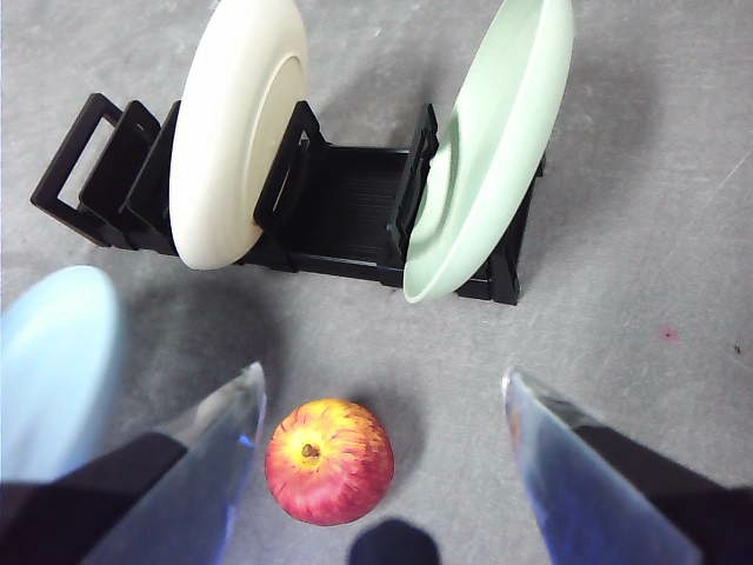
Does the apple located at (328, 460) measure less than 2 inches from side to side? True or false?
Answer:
False
